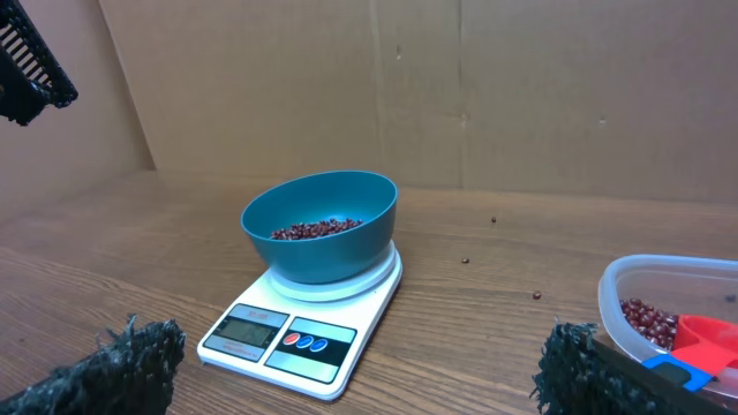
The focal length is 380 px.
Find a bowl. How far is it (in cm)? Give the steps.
Position in the image: (329, 255)
Edge pixels: (253, 242), (394, 214)
Size in the image = sqrt((394 - 253)^2 + (242 - 214)^2) = 144 px
Actual size ≈ 13.6 cm
Depth = focal length * actual size / size in the image = 380 * 13.6 / 144 = 35.9 cm
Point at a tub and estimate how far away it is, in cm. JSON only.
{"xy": [662, 289], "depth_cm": 28.7}
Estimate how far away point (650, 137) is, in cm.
49.6
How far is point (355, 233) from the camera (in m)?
0.337
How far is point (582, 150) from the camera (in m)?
0.538
